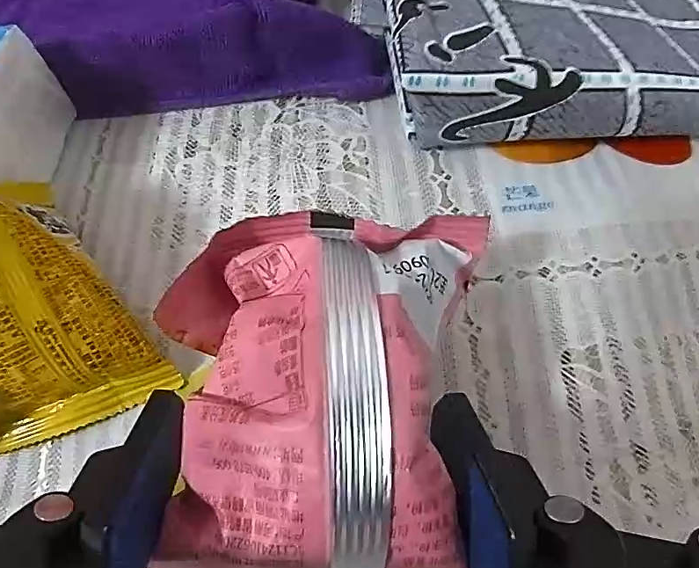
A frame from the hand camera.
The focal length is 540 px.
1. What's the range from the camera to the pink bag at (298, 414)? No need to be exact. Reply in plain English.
The pink bag at (298, 414) appears at a camera distance of 4 in.
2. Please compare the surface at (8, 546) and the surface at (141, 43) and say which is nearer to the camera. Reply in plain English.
Looking at the surface at (8, 546) and the surface at (141, 43), what sits nearer the lens is the surface at (8, 546).
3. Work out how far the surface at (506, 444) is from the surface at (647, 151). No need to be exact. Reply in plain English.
Measured in 3D, the distance from the surface at (506, 444) to the surface at (647, 151) is 5 in.
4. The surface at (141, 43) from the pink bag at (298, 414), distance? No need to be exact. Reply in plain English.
The Euclidean distance from the surface at (141, 43) to the pink bag at (298, 414) measures 6 in.
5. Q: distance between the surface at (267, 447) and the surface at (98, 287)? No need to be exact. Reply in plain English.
Going straight from the surface at (267, 447) to the surface at (98, 287) covers 3 in.
